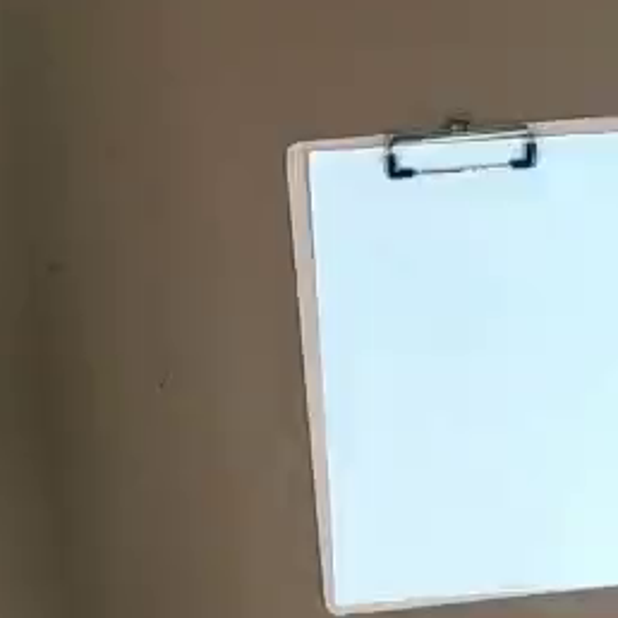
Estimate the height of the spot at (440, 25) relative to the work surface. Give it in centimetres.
0.0
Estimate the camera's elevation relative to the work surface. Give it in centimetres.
59.7
